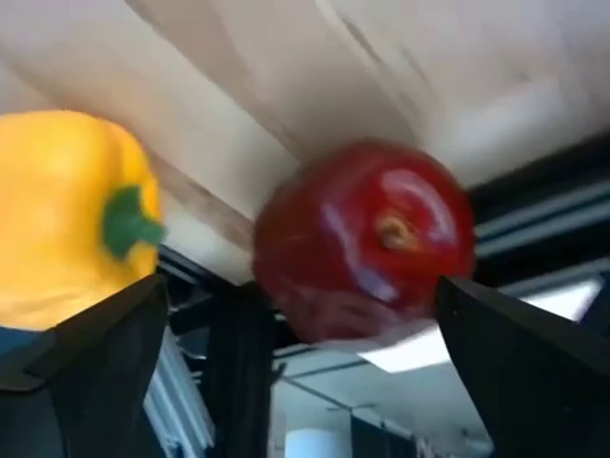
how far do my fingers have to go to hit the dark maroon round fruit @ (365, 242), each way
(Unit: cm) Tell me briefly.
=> That's 1.9 cm to the right, 0.6 cm up and 2.7 cm forward.
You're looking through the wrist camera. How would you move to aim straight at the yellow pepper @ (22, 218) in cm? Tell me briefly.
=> Shift 8.8 cm to the left and 1.5 cm up.
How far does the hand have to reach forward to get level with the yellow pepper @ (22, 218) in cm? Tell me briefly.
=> That'd be 2.4 cm.
